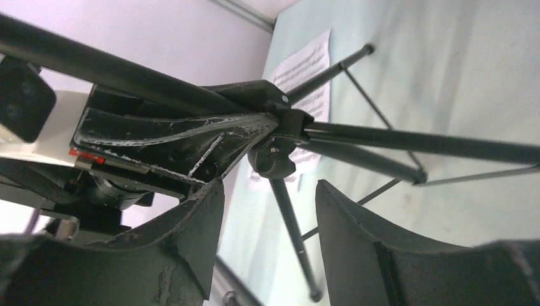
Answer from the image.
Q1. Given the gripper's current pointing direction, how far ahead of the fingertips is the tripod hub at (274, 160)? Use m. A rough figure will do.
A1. 0.04 metres

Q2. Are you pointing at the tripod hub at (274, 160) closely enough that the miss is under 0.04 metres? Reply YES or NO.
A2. YES

